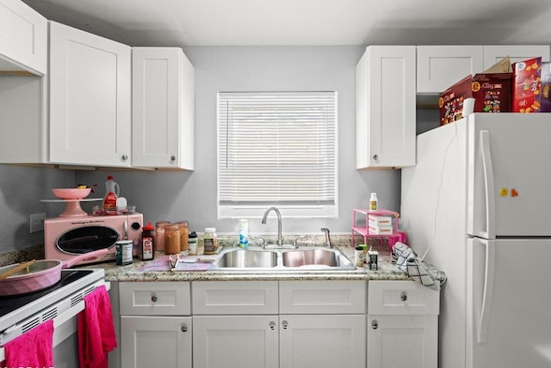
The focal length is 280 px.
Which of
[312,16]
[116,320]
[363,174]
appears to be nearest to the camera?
[116,320]

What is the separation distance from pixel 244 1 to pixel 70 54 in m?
1.06

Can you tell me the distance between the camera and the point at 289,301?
5.21 ft

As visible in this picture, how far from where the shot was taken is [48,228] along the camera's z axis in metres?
1.64

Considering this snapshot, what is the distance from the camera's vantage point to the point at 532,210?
4.46 ft

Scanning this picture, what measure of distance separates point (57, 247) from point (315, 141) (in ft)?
6.04

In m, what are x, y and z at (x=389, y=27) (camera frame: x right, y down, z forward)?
(0.80, -1.09, 2.00)

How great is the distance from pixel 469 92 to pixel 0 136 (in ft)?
8.53

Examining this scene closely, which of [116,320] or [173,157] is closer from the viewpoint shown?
[116,320]

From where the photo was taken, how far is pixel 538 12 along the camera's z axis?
5.94ft

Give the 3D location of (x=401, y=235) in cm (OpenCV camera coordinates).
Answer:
(90, 37, 200)

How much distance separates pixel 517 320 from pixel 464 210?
587 millimetres

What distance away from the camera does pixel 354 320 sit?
1584 mm

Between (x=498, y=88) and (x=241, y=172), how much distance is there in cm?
171

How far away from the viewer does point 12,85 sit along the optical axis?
1.60 meters

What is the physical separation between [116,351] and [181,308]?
44 centimetres

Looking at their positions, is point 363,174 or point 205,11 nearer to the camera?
point 205,11

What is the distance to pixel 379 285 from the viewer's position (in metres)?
1.59

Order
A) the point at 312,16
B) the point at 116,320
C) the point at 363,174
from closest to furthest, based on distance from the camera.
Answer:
the point at 116,320 < the point at 312,16 < the point at 363,174

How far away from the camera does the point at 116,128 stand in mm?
1850

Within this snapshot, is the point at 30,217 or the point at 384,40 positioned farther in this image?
the point at 384,40

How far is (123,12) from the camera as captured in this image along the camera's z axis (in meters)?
1.84

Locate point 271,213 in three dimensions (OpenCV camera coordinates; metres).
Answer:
(-0.03, 0.23, 2.27)
